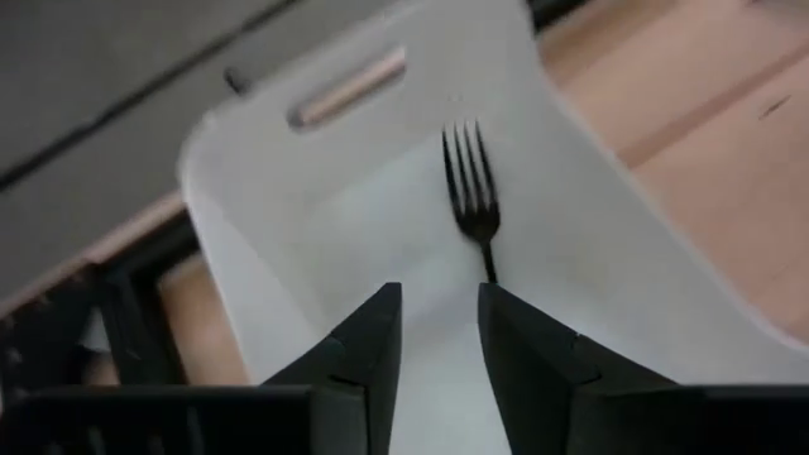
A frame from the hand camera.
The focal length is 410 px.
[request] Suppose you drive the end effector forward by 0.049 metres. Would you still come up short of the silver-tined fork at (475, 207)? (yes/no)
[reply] Yes.
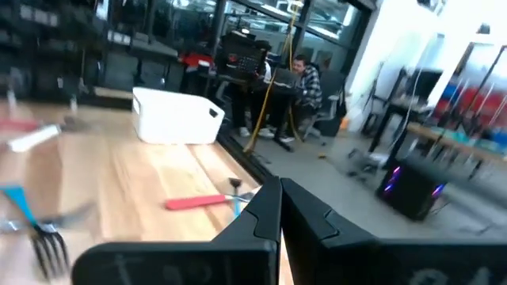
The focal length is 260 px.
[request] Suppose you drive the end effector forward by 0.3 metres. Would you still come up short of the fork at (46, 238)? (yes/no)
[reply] No.
